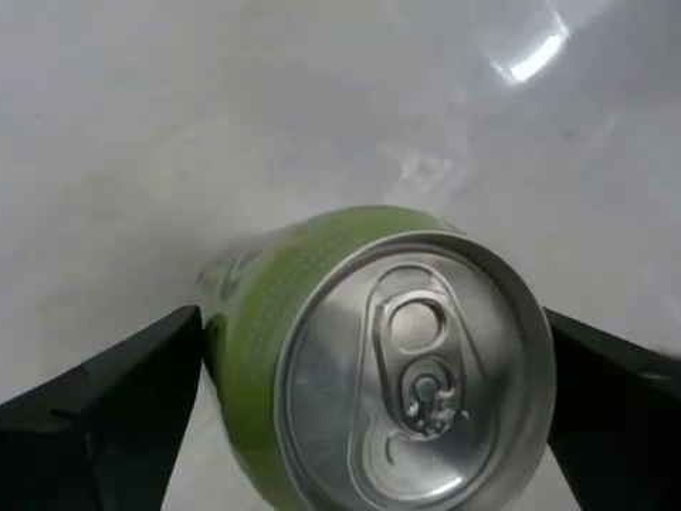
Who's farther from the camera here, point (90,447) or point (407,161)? point (407,161)
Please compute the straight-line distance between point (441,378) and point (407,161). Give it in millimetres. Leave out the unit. 155
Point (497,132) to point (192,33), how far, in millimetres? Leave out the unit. 156
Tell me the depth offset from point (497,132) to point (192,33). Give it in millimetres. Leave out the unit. -58
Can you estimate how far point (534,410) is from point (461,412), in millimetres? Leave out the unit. 15
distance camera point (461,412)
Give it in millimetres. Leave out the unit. 86
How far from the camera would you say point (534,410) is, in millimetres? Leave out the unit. 91
